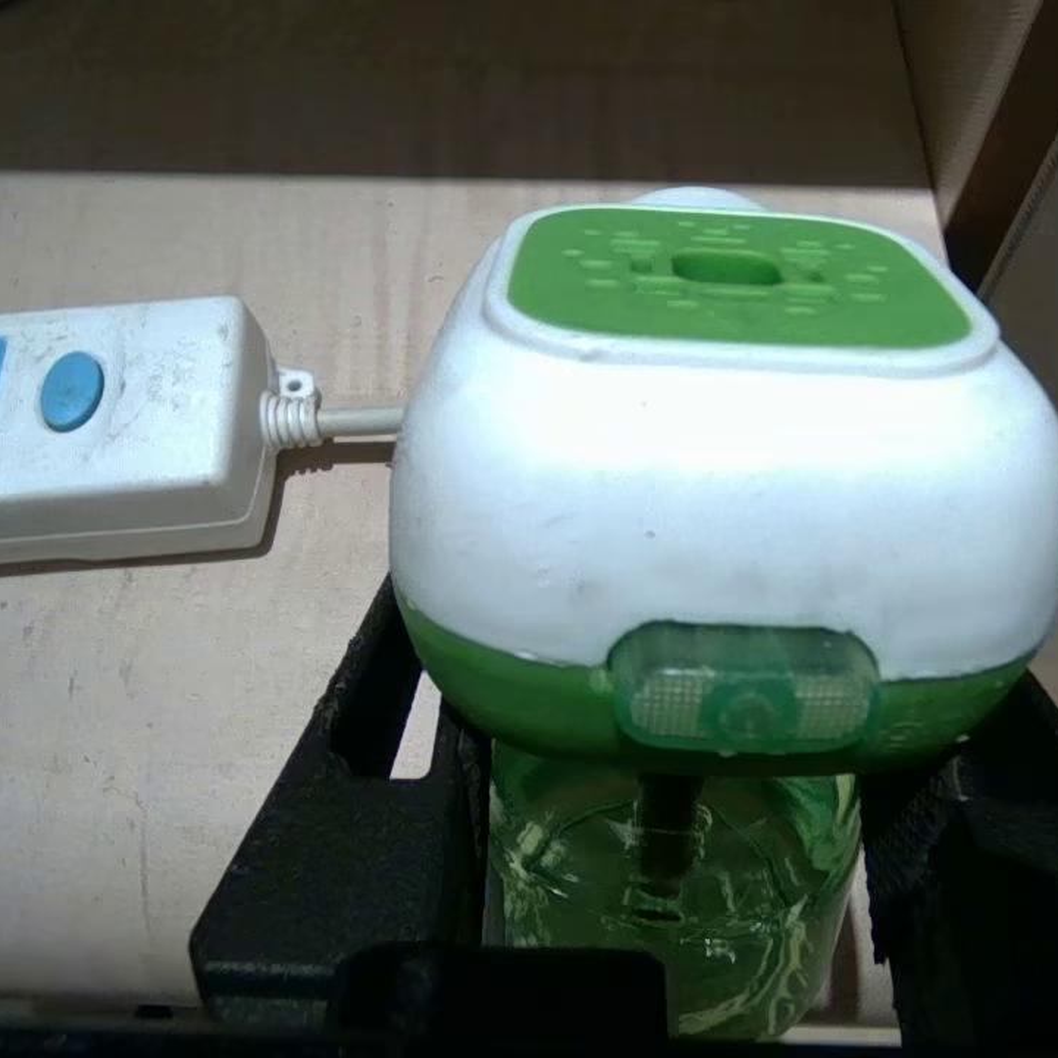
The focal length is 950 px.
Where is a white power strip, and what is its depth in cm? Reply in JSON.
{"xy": [38, 435], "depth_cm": 20.3}
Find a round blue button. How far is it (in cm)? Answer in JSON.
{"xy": [72, 384], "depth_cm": 20.7}
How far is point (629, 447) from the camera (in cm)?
6.1
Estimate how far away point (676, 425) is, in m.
0.061
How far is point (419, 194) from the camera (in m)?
0.284
